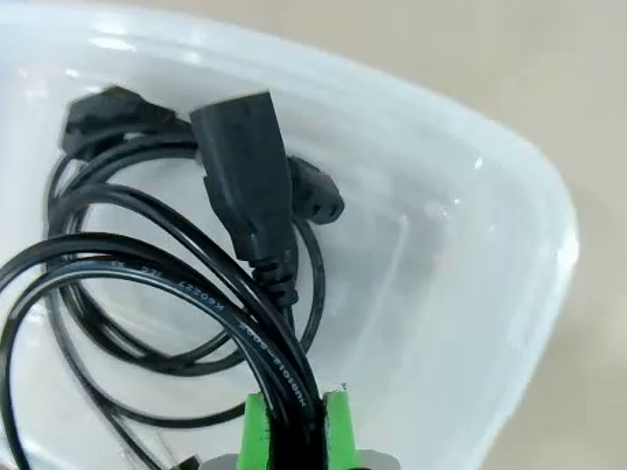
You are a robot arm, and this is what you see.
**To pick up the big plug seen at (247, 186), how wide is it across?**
About 2.0cm.

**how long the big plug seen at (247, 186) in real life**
About 5.9cm.

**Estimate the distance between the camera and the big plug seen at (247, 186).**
About 12.3cm.

